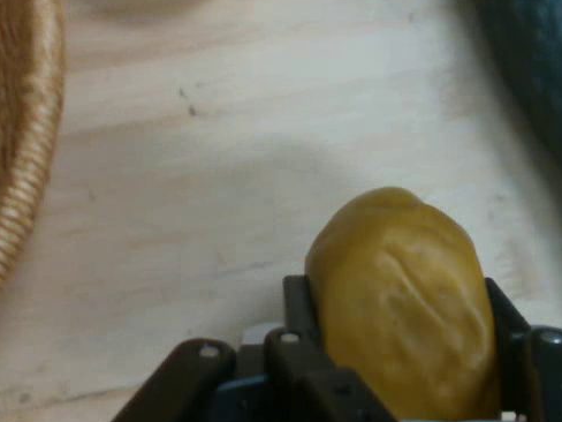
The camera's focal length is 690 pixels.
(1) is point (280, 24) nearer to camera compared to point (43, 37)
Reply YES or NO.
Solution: NO
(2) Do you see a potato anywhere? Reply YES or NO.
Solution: YES
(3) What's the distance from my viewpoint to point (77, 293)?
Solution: 9.9in
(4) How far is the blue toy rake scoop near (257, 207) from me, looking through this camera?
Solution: Not in this picture
